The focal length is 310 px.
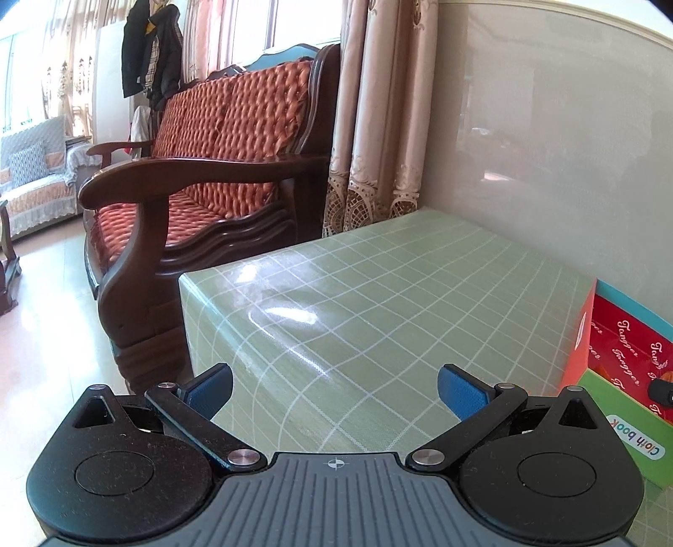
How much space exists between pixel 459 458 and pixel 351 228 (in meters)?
0.64

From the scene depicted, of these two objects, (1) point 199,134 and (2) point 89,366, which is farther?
(1) point 199,134

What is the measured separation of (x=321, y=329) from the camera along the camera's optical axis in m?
0.27

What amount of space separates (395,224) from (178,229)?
1.848ft

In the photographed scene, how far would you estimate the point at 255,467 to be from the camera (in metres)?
0.06

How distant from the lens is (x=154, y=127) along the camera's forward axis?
1.60 m

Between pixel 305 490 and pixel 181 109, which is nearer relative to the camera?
pixel 305 490

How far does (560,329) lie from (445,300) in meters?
0.15

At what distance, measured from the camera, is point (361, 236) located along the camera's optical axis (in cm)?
44.9

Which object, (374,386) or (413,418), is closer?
(413,418)

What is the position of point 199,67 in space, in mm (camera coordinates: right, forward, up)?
(-747, 1265, 1215)

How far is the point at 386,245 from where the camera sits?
1.417 feet

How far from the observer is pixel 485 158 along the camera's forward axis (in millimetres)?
553

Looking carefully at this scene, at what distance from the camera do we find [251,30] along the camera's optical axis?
1.08 meters

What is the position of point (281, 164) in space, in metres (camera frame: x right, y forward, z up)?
(-0.120, 0.631, 0.273)

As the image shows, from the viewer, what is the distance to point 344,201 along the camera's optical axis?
67.5 cm

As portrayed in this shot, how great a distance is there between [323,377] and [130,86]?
2239 mm
